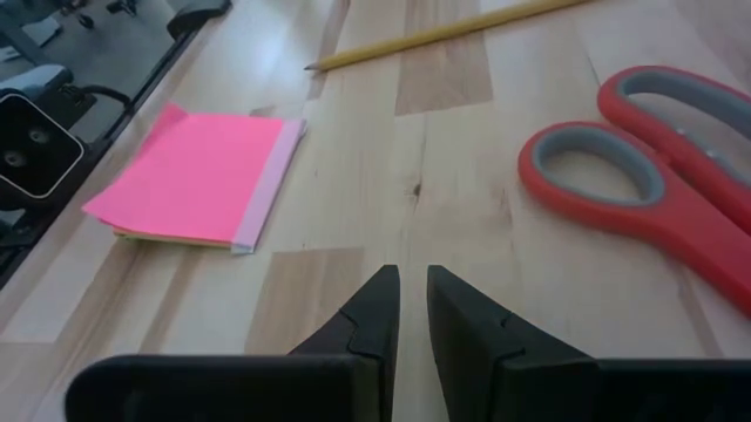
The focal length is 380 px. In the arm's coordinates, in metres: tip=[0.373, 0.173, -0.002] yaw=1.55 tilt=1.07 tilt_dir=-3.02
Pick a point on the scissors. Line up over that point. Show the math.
Scissors: at (692, 220)
Going straight down, the gripper lands at: (422, 301)
Gap right in the image ≈ 0.078 m
Gap up in the image ≈ 0.011 m
Image right, in the arm's axes = (cos(yaw), sin(yaw)) = (cos(1.55), sin(1.55)) = (0.021, 1.000)
Image up, in the arm's axes = (-sin(yaw), cos(yaw)) = (-1.000, 0.021)
Move = gap right × image right + gap up × image up = 0.078 × (0.021, 1.000) + 0.011 × (-1.000, 0.021) = (-0.009, 0.078) m
Goal = tip + move = (0.373, 0.173) + (-0.009, 0.078) = (0.364, 0.251) m
Length of the move = √((-0.009)² + 0.078²) = 0.079 m
Already lined up (within 0.02 m)? 0.079 ≥ 0.02, so no
